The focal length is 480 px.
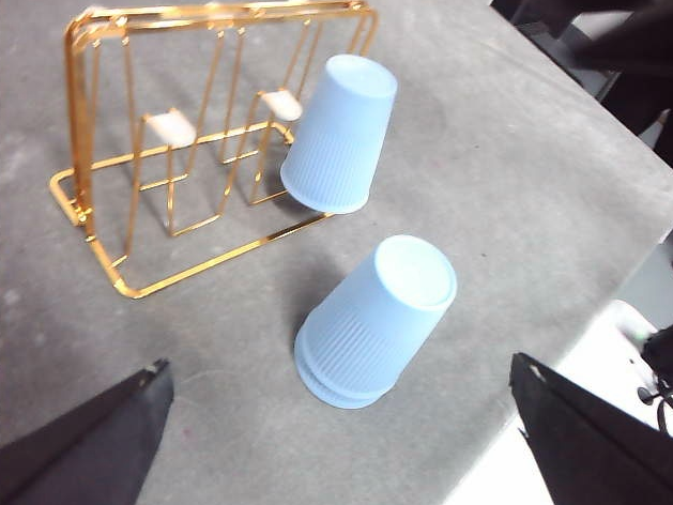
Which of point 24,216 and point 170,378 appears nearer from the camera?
point 170,378

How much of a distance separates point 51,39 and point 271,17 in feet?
0.962

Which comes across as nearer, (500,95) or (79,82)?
(79,82)

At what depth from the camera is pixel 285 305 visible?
40.1 cm

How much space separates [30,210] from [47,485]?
0.351 m

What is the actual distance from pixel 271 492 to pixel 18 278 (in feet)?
0.737

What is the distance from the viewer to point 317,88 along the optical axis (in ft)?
1.226

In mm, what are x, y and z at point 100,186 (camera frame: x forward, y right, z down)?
(402, -193, -54)

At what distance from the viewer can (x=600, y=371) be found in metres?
0.482

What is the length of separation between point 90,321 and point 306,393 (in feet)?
0.526

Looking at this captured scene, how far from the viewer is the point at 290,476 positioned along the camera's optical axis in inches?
12.88

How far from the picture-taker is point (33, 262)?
349mm

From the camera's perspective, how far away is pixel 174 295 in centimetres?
37.2

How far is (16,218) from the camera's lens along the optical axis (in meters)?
0.362

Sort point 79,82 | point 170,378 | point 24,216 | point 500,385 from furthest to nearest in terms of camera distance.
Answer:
point 500,385 > point 24,216 > point 79,82 > point 170,378

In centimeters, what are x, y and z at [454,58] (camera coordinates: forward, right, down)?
(76.5, 18.5, -30.5)

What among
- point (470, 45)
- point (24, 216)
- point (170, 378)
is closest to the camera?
point (170, 378)

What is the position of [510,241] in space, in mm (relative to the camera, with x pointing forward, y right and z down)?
(557, 201, -13)

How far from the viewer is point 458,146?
0.631 metres

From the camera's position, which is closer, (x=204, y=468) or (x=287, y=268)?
(x=204, y=468)

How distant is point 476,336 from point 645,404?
188 millimetres

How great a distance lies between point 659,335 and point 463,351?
0.240 m

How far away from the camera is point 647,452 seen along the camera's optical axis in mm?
77
